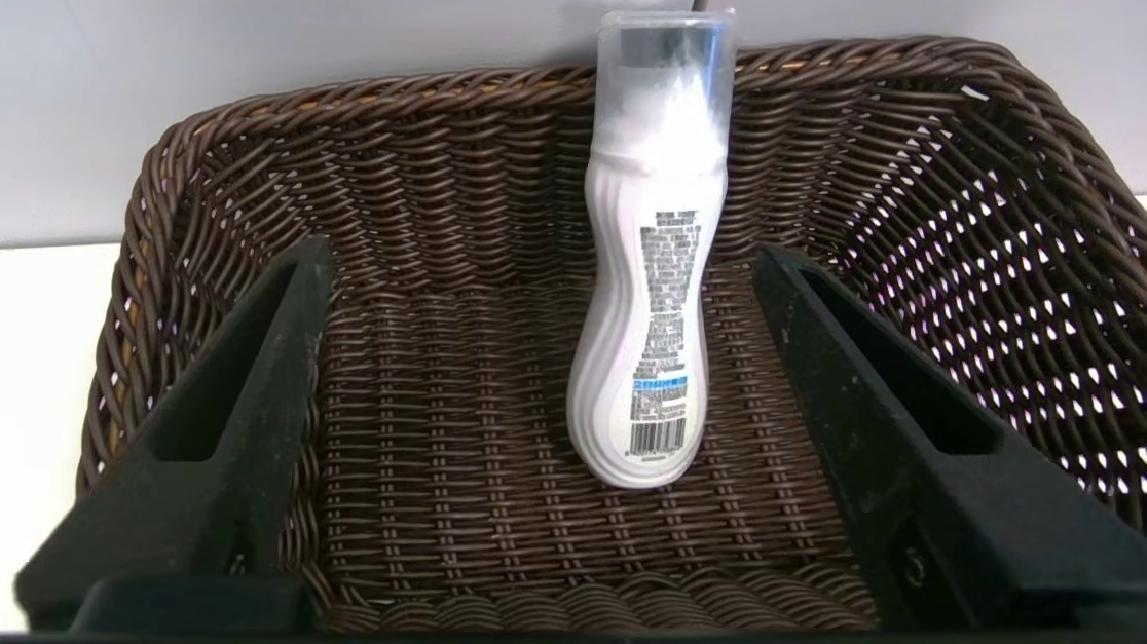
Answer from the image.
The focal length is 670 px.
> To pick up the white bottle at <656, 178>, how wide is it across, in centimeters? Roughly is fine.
3 cm wide.
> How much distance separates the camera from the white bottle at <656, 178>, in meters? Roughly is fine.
Looks like 0.19 m.
